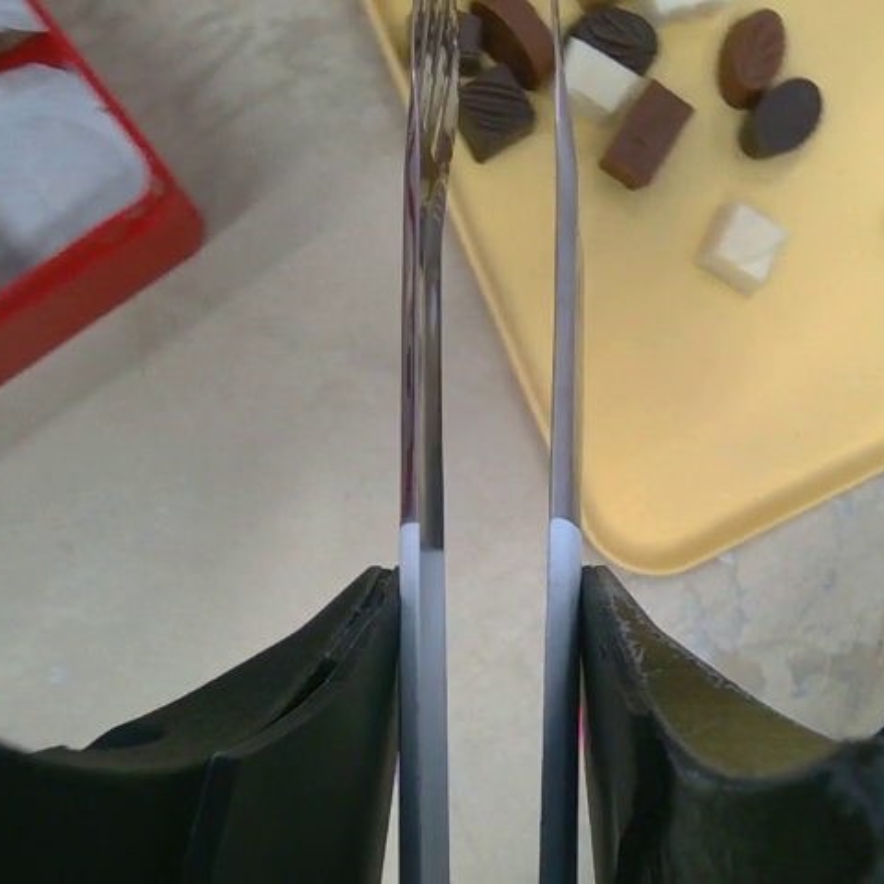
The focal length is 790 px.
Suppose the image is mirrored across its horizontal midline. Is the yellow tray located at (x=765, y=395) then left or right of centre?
Right

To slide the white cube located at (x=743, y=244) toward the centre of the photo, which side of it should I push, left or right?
Right

